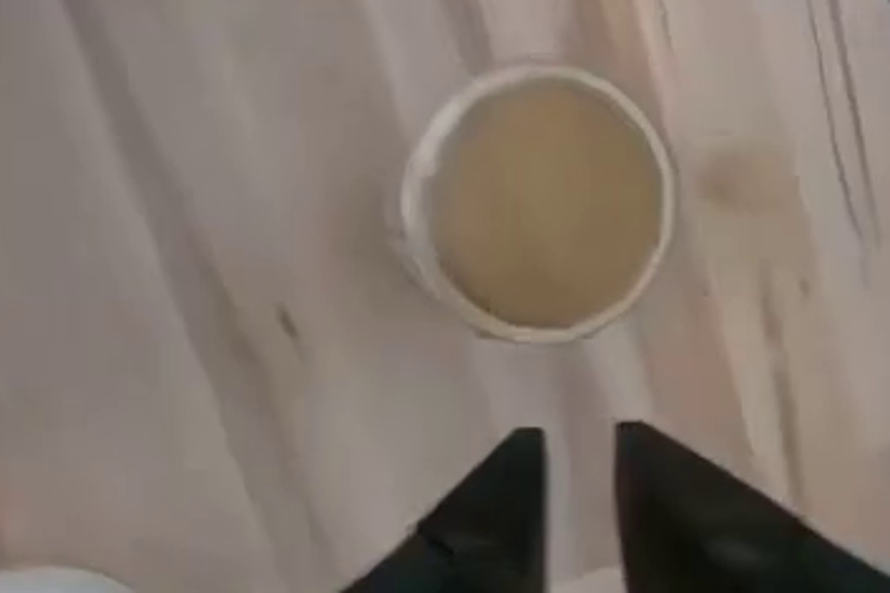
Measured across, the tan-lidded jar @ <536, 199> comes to 2.3 inches.
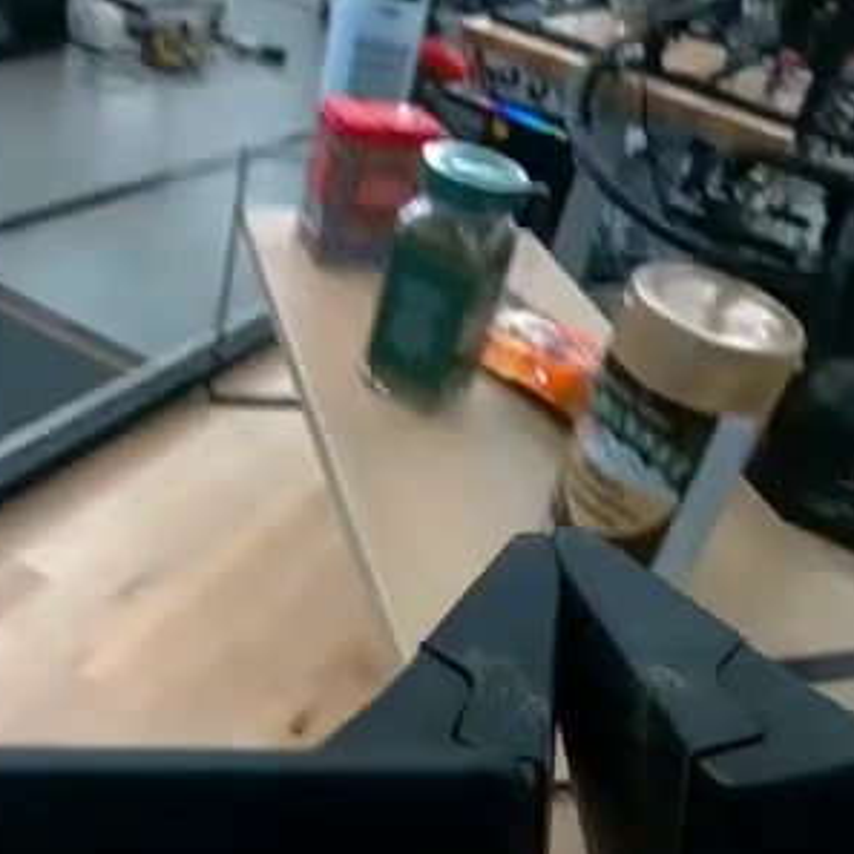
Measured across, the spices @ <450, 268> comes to 2.0 inches.
